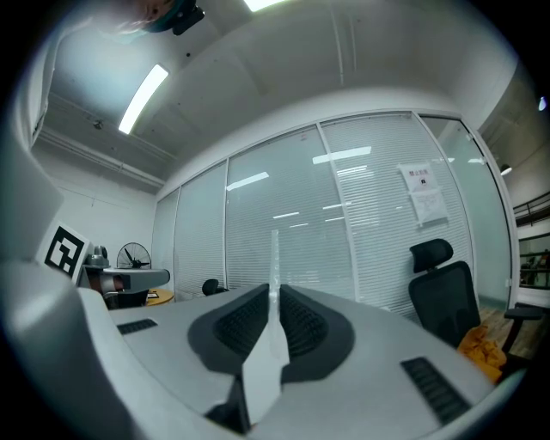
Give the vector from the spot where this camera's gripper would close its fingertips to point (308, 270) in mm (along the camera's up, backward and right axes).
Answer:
(-306, -770, 235)

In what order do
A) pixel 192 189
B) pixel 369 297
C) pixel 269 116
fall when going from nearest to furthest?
pixel 369 297, pixel 269 116, pixel 192 189

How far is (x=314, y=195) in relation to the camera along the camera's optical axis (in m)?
0.98

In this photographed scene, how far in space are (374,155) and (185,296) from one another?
251.1cm

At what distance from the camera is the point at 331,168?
0.97 m

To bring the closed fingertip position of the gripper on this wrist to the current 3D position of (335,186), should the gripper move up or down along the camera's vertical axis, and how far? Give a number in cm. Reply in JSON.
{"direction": "up", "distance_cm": 30.7}

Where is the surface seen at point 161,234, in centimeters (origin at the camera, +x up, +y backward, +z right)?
(-24.8, -182.0, -200.5)

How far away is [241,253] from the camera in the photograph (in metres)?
1.11

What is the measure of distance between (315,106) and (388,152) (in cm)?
97.6

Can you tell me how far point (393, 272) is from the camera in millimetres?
656

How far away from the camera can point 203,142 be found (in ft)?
6.26

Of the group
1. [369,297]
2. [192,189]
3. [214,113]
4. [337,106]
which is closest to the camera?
[369,297]

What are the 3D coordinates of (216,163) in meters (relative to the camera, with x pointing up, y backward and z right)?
(0.737, -1.531, -0.785)

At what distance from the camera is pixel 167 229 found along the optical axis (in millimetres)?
1766

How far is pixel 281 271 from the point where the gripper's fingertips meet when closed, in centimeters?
90.9

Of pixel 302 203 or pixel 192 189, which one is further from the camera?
pixel 192 189

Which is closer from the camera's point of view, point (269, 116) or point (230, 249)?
point (230, 249)

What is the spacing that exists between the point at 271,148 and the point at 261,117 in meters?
0.67

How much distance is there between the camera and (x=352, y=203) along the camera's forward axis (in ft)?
2.82

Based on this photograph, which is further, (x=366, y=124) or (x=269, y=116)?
(x=269, y=116)

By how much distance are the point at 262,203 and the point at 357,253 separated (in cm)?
85.1

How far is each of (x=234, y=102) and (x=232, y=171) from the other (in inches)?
64.99

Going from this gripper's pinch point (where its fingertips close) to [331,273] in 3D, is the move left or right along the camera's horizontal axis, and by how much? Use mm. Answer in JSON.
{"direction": "right", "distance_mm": 379}

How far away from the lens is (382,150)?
834 millimetres

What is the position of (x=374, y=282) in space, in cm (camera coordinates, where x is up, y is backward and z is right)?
(-41.4, -69.3, 64.5)

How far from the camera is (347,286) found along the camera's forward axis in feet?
2.48

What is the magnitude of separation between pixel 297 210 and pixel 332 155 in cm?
56.2
